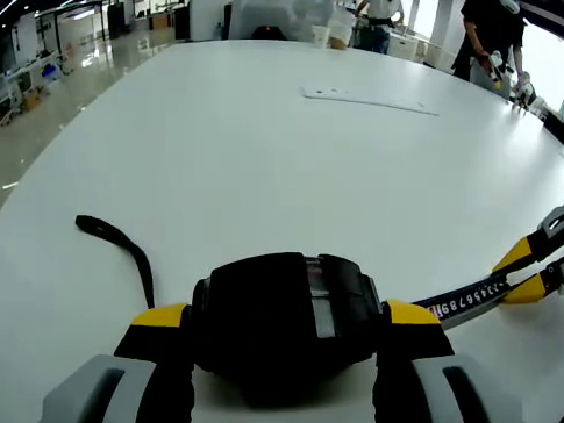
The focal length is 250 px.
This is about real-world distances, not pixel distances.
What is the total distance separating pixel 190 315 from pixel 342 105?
409 mm

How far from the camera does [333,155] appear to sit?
29.1cm

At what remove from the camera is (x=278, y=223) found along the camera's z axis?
0.22 m

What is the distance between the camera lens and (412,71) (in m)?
0.72

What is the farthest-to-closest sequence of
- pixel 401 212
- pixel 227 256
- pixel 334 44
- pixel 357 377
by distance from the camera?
pixel 334 44 → pixel 401 212 → pixel 227 256 → pixel 357 377

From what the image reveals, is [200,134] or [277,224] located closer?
[277,224]

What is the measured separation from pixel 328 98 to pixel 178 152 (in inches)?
11.32

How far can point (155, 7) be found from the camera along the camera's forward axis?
3.41m

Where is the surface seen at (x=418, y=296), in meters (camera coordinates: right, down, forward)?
(0.111, 0.073, 0.172)

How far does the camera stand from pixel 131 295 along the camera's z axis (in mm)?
150

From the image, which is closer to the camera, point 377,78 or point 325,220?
point 325,220

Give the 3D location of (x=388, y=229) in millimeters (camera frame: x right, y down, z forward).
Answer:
(102, 18, 219)

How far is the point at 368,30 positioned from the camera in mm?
2074

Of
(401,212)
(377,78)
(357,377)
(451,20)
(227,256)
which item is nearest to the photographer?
(357,377)

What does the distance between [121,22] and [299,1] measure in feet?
18.11

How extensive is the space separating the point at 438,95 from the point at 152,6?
235.58 inches

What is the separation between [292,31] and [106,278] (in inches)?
42.57

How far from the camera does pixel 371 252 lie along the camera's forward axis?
201 millimetres

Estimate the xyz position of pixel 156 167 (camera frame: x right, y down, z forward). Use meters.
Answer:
(-0.143, -0.047, 0.250)

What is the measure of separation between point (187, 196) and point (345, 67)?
1.966 ft

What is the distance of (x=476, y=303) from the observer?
0.480 ft

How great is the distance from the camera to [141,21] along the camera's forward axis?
3.54 meters
